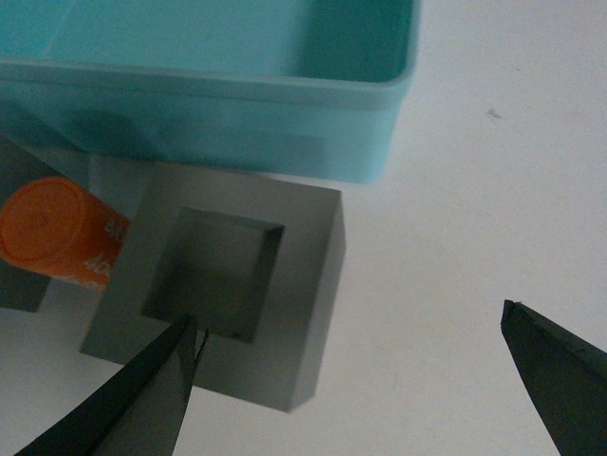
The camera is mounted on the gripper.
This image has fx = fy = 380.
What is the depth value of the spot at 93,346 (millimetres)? ~156 mm.
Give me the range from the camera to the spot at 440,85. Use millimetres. ~277 mm.
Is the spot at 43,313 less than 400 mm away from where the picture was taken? Yes.
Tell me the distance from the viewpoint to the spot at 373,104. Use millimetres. ~164 mm.
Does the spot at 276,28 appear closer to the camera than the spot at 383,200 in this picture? No.
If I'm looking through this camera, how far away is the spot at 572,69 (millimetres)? ~268 mm.
